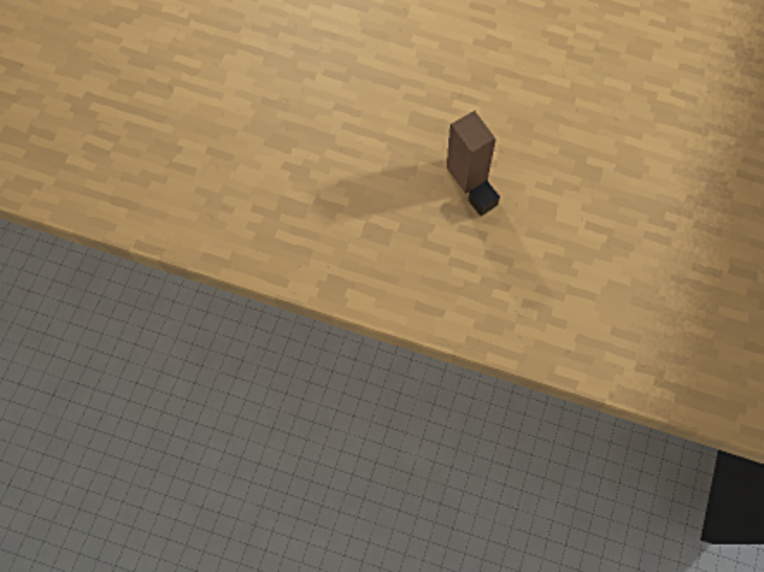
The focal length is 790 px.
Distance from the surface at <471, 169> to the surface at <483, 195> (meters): 0.034
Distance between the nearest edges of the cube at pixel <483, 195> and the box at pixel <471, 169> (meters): 0.006
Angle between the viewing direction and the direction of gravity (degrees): 18
